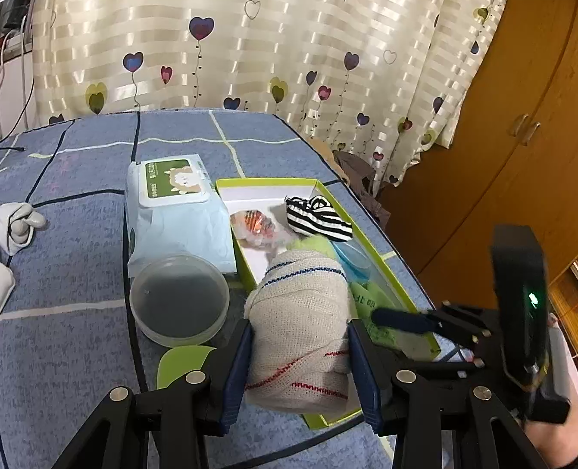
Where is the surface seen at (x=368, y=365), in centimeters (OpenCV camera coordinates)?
(2.7, 4.5, 8.0)

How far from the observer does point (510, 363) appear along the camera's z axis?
0.289 ft

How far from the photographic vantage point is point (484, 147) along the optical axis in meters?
0.722

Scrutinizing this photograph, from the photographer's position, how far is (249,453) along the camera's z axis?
0.142 metres

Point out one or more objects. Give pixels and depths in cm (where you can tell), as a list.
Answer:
- clear round lid (179, 299)
- lime-rimmed box (385, 267): 28.7 cm
- wipes pack (174, 211): 20.2 cm
- rolled beige towel (299, 315): 10.4 cm

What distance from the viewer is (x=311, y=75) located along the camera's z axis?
62.9 centimetres

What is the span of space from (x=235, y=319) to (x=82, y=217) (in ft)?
0.725

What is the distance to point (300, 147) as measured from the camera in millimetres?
505

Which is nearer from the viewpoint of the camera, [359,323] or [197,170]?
[359,323]

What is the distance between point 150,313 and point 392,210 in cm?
113.0

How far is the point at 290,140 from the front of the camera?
20.72 inches

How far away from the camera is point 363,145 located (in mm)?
954

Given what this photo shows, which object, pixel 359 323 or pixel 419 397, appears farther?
pixel 359 323

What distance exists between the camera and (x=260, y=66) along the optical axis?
59.4 cm

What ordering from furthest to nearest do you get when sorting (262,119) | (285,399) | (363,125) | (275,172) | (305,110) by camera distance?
(363,125), (305,110), (262,119), (275,172), (285,399)

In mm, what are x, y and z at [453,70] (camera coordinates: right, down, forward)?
(555, -586, 655)

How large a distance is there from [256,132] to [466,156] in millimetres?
771

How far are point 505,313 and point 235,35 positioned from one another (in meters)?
0.688
